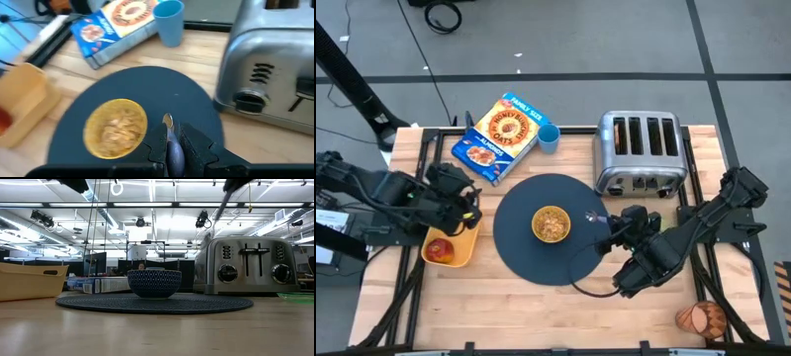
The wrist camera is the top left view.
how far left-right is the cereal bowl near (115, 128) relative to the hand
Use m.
left by 0.090 metres
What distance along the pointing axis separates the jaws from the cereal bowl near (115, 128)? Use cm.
~18.6 centimetres
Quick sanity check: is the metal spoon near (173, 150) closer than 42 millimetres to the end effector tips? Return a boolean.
true
